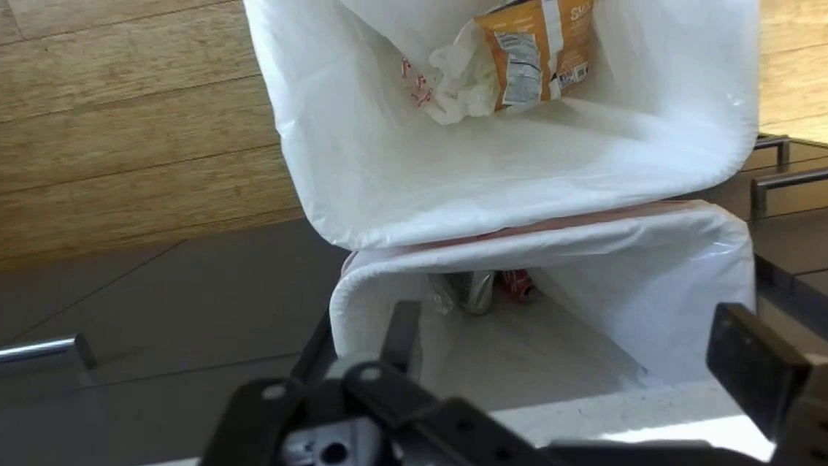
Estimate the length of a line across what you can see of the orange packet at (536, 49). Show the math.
Actual span ≈ 12.3 cm
Endpoints: (494, 60), (590, 36)
Apparent span = √((590 - 494)² + (60 - 36)²) = 99 px
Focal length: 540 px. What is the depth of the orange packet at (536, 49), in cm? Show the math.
Distance from the camera = focal length × actual span / apparent span = 540 × 12.3 / 99 = 67.1 cm
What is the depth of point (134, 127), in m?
1.070
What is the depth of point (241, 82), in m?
1.038
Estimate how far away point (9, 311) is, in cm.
81.3
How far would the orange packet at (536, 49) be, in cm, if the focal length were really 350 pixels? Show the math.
Distance from the camera = focal length × actual span / apparent span = 350 × 12.3 / 99 = 43.5 cm
